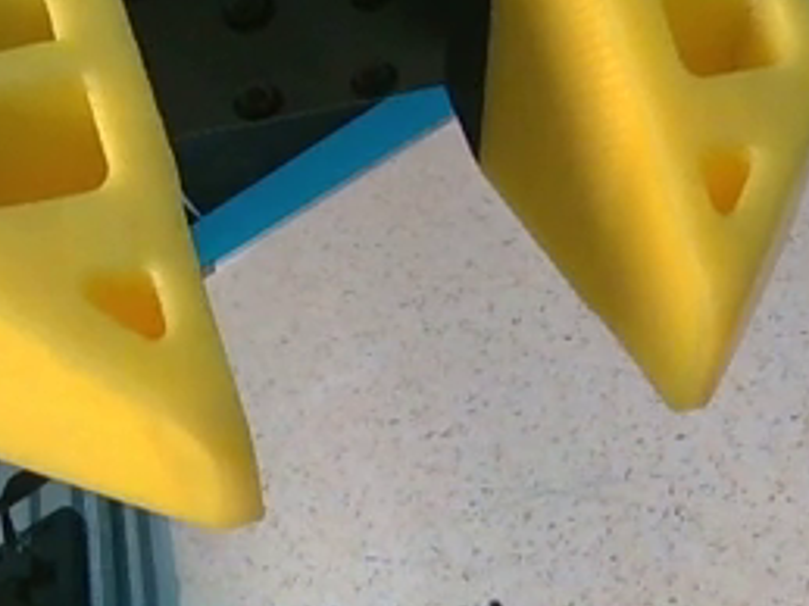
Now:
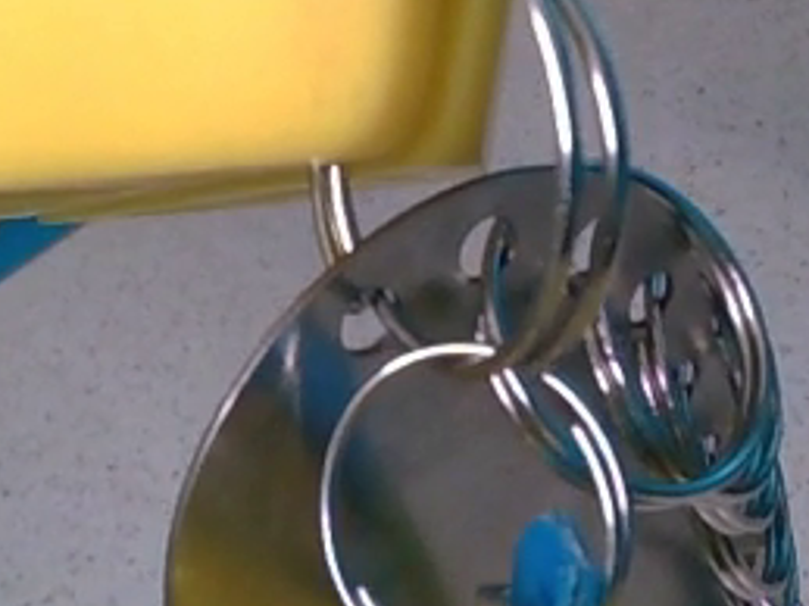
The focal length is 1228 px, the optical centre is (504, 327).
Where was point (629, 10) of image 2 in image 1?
out of view
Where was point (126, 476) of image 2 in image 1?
[527, 331]
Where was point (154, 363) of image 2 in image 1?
hidden
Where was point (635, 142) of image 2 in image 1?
out of view
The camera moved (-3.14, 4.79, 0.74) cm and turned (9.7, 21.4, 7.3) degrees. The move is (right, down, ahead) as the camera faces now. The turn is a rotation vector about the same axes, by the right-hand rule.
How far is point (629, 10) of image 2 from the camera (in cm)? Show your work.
In image 1: out of view, so can't triangulate
Depth by eye: about 70.9 cm
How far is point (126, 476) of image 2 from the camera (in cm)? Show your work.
In image 1: (527, 331)
Lens distortion: small
With the camera's turn undone = (527, 331) rotated by (-9.7, -21.4, -7.3) degrees = (60, 578)
Parallax in y = 578 - 476 = 102 px
Pixels from centre = 578 - 327 = 251 px
Depth = (focal length * move down - pixels from centre * move ahead) / parallax = (1228 * 4.79 - 251 * 0.74) / 102 = (5882.12 - 185.74) / 102 = 5696.38 / 102 = 55.8 cm
